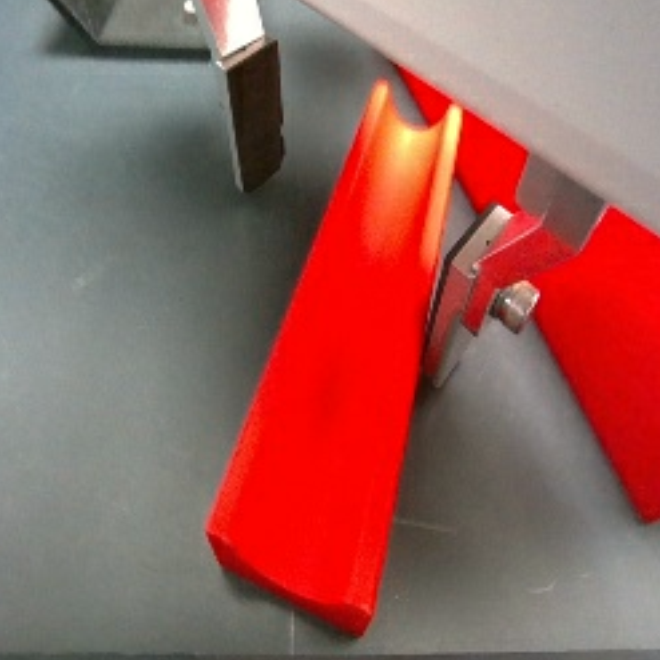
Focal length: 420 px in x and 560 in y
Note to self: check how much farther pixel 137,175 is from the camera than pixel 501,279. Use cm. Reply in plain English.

The difference in camera distance, pixel 137,175 minus pixel 501,279, is 6.8cm.

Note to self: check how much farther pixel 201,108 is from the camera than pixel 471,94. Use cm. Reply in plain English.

The difference in camera distance, pixel 201,108 minus pixel 471,94, is 13.0cm.

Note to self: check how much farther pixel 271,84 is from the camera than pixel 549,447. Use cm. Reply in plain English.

The difference in camera distance, pixel 271,84 minus pixel 549,447, is 3.0cm.

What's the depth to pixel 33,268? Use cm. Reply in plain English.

The photo places pixel 33,268 at a depth of 14.7cm.

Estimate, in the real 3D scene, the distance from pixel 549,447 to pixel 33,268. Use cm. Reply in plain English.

Pixel 33,268 lies at a distance from pixel 549,447 of about 18.1cm.

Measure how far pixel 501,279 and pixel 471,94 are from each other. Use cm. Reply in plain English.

The distance of pixel 501,279 from pixel 471,94 is about 4.6cm.

